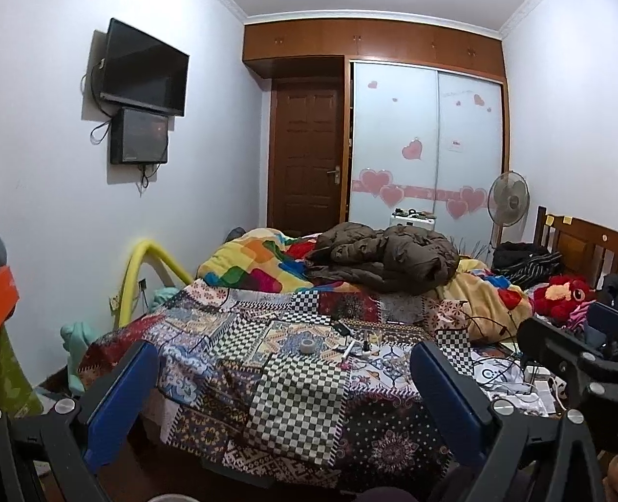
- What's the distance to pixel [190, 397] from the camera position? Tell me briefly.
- The camera sees pixel [190, 397] at a depth of 0.56 m.
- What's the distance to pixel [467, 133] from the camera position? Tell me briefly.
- The camera sees pixel [467, 133] at a depth of 2.32 m.
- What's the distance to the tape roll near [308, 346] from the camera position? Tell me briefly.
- The camera sees the tape roll near [308, 346] at a depth of 0.71 m.
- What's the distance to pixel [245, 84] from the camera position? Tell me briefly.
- The camera sees pixel [245, 84] at a depth of 2.64 m.
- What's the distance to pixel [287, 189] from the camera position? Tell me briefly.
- The camera sees pixel [287, 189] at a depth of 3.37 m.
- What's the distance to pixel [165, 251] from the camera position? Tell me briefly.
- The camera sees pixel [165, 251] at a depth of 1.67 m.
